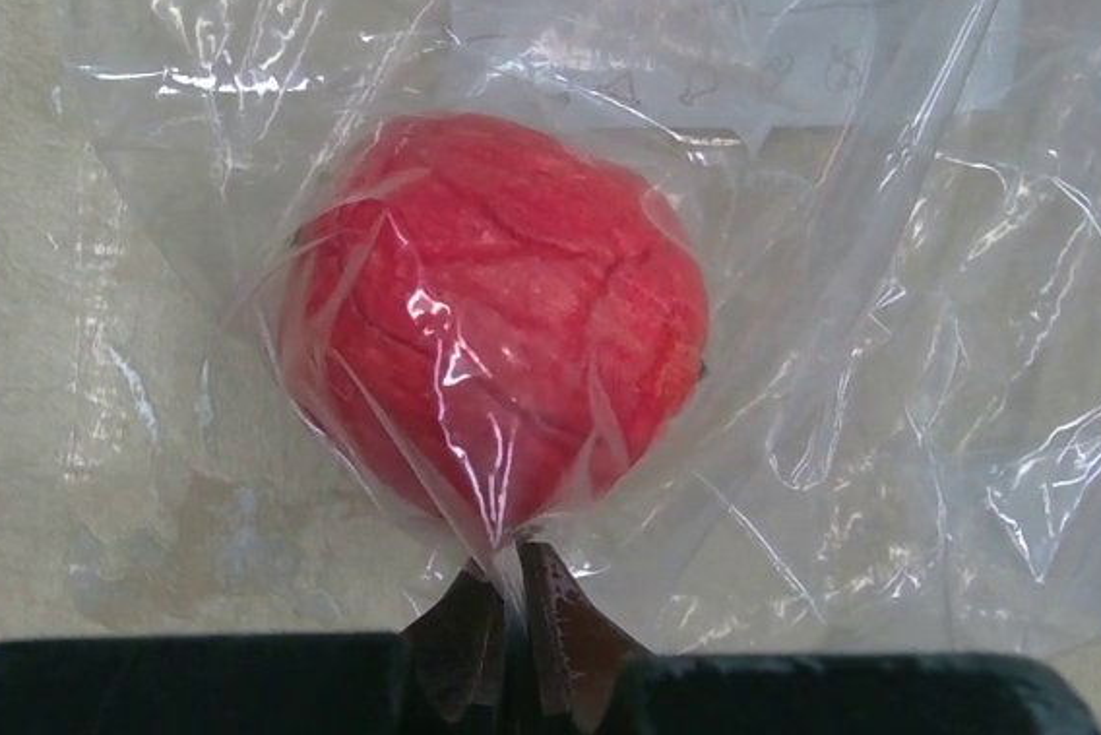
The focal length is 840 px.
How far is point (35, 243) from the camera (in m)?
0.159
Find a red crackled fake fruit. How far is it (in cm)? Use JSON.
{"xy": [491, 322], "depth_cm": 11.7}
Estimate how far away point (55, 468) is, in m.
0.165
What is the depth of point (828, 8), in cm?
17.7
